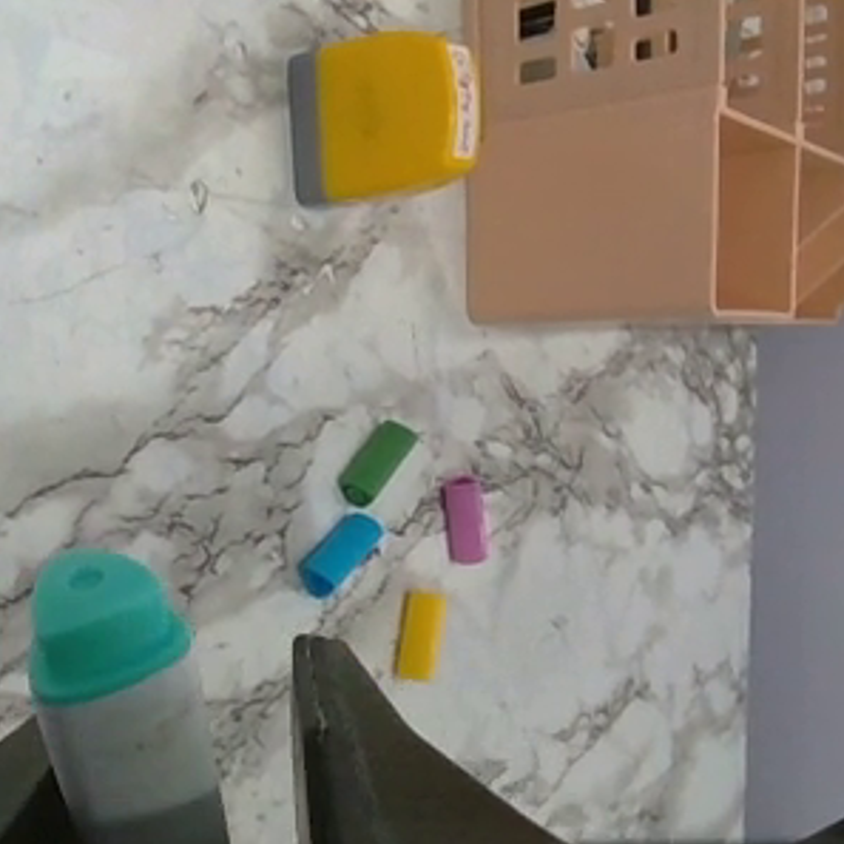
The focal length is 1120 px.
the teal cap located at (x=109, y=629) real width: 1.2 cm
sensor-to-purple cap located at (x=464, y=501) distance: 39.6 cm
